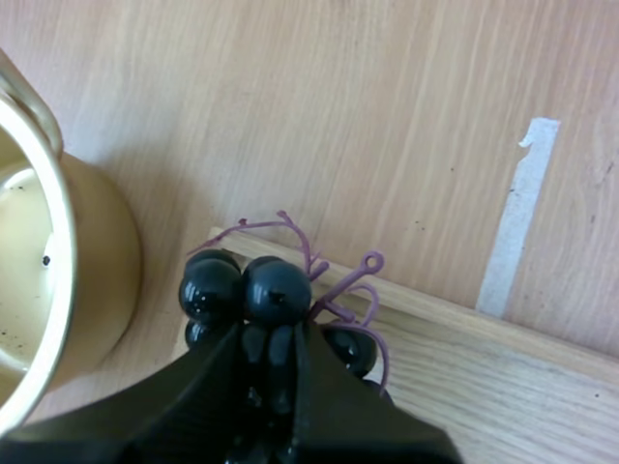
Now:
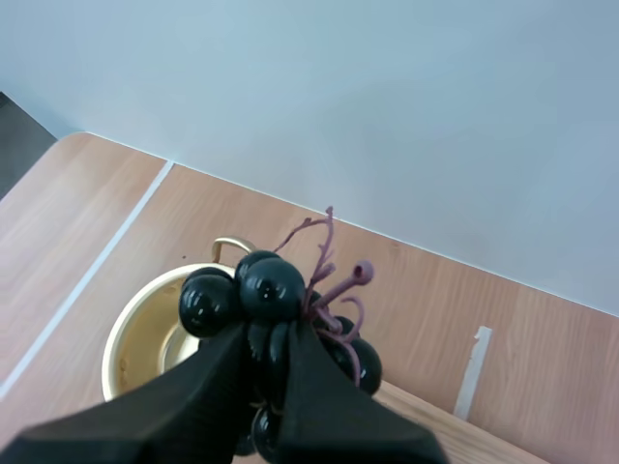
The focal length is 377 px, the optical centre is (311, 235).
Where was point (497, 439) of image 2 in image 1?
[577, 353]
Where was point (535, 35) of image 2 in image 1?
out of view
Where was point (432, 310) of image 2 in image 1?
[428, 103]
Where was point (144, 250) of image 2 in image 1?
out of view
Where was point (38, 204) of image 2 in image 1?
out of view
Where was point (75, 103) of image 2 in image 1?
out of view
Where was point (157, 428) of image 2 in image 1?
on the gripper
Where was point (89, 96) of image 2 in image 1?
out of view
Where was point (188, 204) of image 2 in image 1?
out of view
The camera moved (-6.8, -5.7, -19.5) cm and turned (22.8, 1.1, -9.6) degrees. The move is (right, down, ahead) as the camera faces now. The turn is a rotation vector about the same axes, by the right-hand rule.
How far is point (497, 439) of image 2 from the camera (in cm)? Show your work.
Same point in image 1: (577, 353)
Lens distortion: small
With the camera's turn undone = (577, 353) rotated by (-22.8, -1.1, 9.6) degrees = (595, 610)
Parallax in y = 610 - 439 = 171 px
Pixels from centre = 610 - 235 = 375 px
Depth = (focal length × move down - pixels from centre × move ahead) / parallax = (377 × (-5.7) - 375 × (-19.5)) / 171 = (-2148.9 - (-7312.5)) / 171 = 5163.6 / 171 = 30.2 cm
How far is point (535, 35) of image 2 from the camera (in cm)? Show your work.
Same point in image 1: out of view, so can't triangulate
Depth ≈ 17.4 cm
